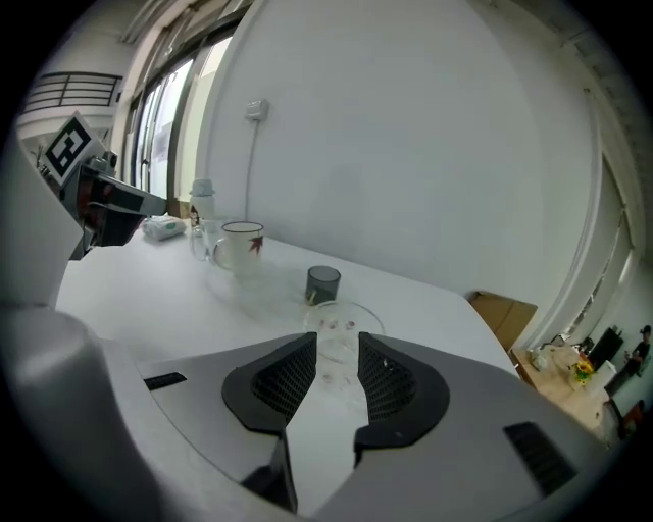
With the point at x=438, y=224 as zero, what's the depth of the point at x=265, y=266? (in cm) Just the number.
-13.4

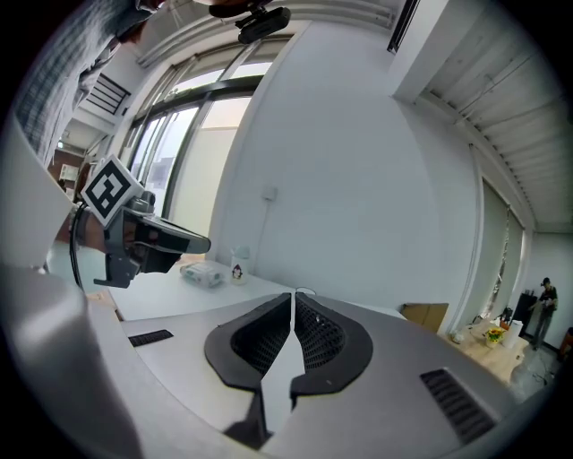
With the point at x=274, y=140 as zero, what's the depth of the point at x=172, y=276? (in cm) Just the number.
-35.9

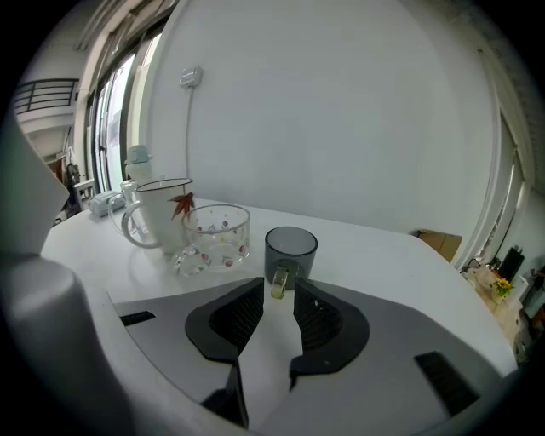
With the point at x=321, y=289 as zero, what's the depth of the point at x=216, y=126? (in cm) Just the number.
31.4

